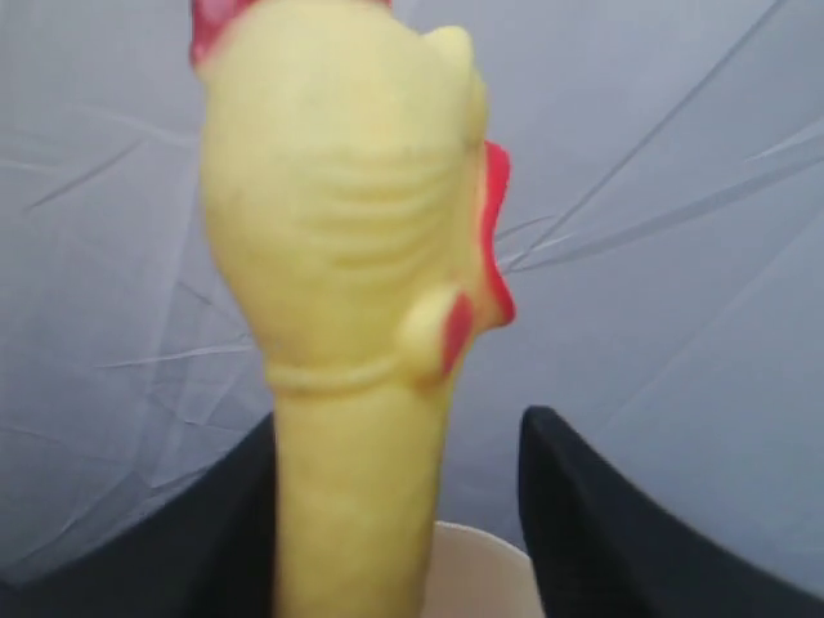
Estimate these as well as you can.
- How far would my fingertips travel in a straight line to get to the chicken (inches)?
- 2.4in
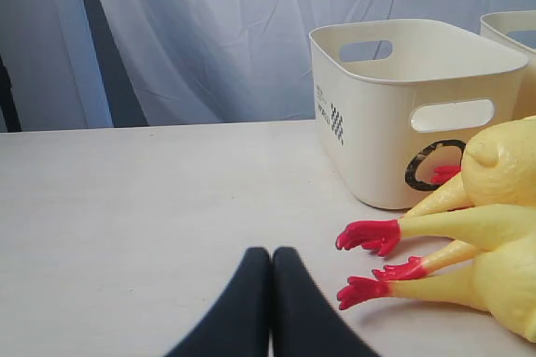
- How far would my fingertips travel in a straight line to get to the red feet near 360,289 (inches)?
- 9.3in
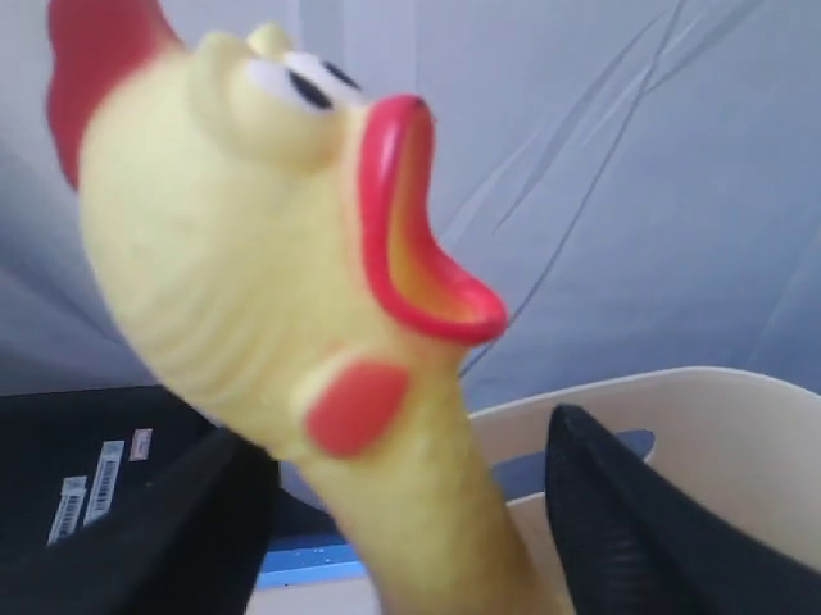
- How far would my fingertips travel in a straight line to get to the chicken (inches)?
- 2.8in
